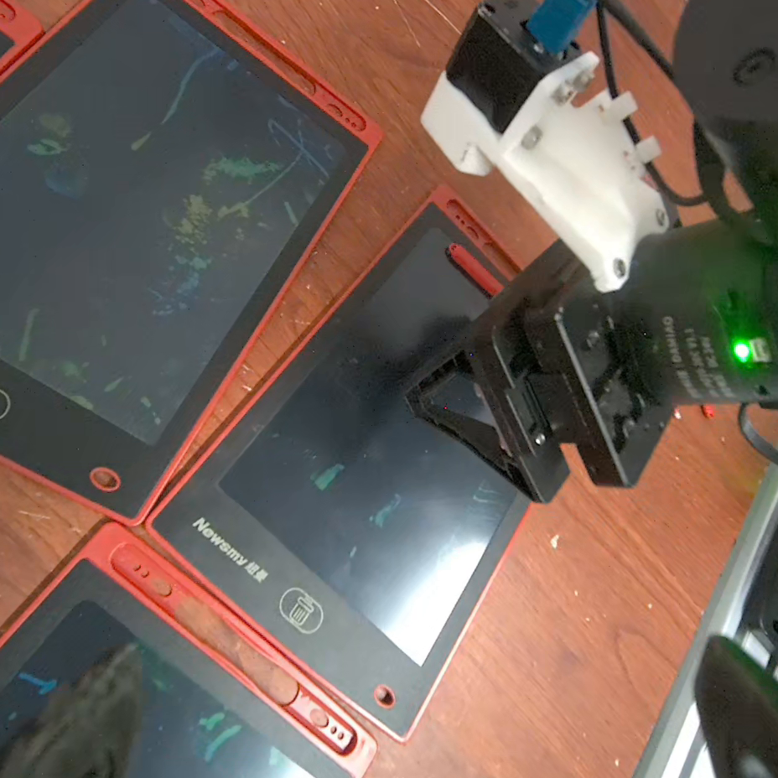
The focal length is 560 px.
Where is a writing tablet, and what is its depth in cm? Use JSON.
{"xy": [339, 519], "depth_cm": 25.5}
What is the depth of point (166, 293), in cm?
24.6
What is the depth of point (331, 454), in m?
0.260
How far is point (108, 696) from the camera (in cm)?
8.1
